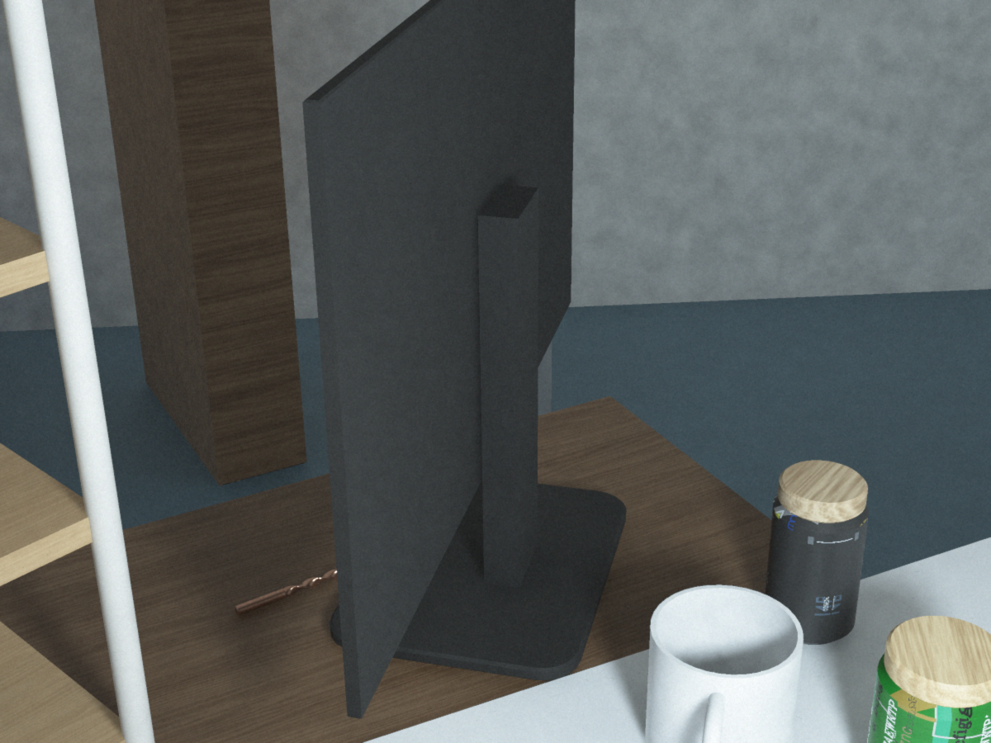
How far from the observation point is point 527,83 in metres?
0.980

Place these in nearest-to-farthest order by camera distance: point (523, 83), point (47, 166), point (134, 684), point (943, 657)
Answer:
point (47, 166) → point (943, 657) → point (134, 684) → point (523, 83)

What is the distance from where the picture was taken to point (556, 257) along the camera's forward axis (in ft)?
3.742

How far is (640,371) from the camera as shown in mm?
3111

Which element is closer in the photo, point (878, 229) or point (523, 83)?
point (523, 83)

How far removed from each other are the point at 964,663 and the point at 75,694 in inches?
20.63

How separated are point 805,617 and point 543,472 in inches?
11.03

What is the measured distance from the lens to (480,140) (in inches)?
34.43

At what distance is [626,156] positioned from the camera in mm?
3248

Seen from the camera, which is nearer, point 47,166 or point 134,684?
point 47,166

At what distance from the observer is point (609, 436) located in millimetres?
1207

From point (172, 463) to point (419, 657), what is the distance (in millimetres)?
1937

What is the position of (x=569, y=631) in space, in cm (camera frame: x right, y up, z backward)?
(4.8, -17.0, -95.6)

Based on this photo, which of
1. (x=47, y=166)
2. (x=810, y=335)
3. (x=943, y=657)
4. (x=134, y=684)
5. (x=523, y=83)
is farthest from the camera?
(x=810, y=335)

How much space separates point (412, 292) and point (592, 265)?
261.3 centimetres

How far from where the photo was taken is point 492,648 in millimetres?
942

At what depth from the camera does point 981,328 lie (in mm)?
3280

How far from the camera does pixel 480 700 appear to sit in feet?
3.001

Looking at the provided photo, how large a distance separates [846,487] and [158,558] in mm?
488

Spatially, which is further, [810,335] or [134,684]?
[810,335]

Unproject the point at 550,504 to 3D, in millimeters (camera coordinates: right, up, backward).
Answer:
(41, -99, -1095)

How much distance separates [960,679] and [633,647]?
0.246m

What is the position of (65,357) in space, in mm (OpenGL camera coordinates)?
(-219, 7, -745)
